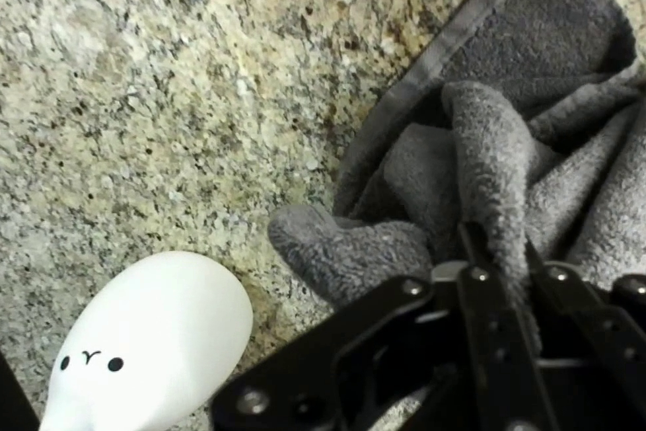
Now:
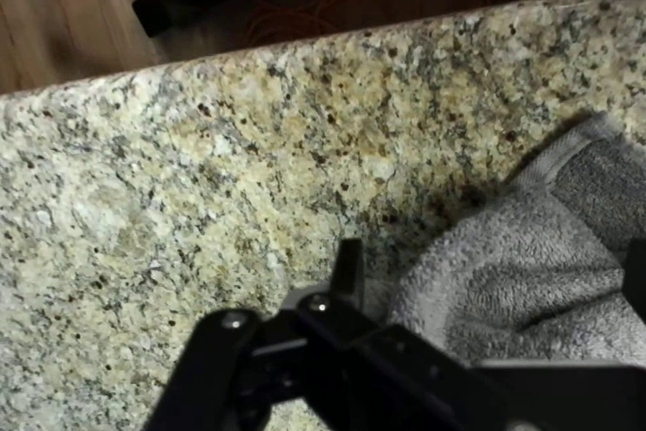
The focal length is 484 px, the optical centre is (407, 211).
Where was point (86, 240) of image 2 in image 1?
[65, 64]
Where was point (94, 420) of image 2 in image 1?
[78, 249]
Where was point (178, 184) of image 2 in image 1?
[151, 5]
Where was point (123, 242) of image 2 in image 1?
[101, 66]
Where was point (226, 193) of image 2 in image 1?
[197, 16]
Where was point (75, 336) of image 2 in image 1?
[59, 163]
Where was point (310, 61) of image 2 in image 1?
out of view
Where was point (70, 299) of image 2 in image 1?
[52, 125]
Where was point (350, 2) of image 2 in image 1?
out of view
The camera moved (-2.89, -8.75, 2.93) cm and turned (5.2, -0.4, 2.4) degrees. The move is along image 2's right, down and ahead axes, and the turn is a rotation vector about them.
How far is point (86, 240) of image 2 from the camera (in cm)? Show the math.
In image 1: (65, 64)
Lens distortion: small
Corrected for the turn = (65, 64) rotated by (-5.2, 0.4, -2.4) degrees = (73, 125)
Shift in y = 125 - 240 = -115 px
Pixels from centre = 125 - 211 = -86 px
Depth = (focal length * move down - pixels from centre * move ahead) / shift = (484 * (-8.75) - (-86) * 2.93) / (-115) = (-4235 - (-251.98)) / (-115) = -3983.02 / (-115) = 34.6 cm
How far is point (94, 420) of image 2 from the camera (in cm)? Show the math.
In image 1: (78, 249)
Lens distortion: small
Corrected for the turn = (78, 249) rotated by (-5.2, 0.4, -2.4) degrees = (82, 307)
Shift in y = 307 - 420 = -113 px
Pixels from centre = 307 - 211 = 96 px
Depth = (focal length * move down - pixels from centre * move ahead) / shift = (484 * (-8.75) - 96 * 2.93) / (-113) = (-4235 - 281.28) / (-113) = -4516.28 / (-113) = 40.0 cm
